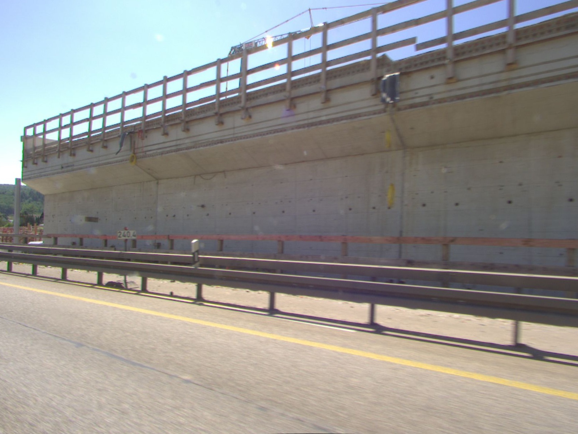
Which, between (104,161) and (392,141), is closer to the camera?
(392,141)

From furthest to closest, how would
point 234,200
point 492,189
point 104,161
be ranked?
point 104,161
point 234,200
point 492,189

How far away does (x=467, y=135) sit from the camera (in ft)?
26.3

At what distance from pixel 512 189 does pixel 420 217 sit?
2.09 metres

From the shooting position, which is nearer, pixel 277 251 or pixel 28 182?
pixel 277 251

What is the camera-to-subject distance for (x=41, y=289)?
8990mm

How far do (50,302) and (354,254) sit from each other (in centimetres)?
710

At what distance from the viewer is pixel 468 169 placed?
26.7ft

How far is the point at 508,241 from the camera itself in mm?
6323

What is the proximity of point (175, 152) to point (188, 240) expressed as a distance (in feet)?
10.7

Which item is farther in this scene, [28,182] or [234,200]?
[28,182]

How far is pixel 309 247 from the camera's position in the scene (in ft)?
35.0

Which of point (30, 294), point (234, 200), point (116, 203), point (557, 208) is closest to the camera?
point (557, 208)

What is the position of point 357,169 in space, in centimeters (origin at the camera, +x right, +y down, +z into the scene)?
(191, -127, 982)

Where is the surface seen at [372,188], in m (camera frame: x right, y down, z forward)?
(2.28, -0.74, 9.54)

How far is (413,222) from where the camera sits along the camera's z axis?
8.84 meters

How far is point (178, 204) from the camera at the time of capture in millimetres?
14253

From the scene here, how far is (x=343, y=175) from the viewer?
10065mm

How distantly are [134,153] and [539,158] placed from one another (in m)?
13.2

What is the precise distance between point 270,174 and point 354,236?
3.56 m

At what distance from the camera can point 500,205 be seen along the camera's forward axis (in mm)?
7757

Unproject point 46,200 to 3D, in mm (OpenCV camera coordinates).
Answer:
(-13587, -860, 20832)

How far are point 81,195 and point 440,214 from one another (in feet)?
57.6
